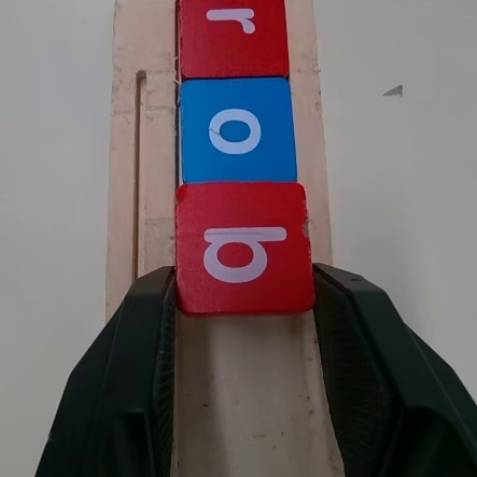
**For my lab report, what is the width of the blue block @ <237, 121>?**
Around 2.8 centimeters.

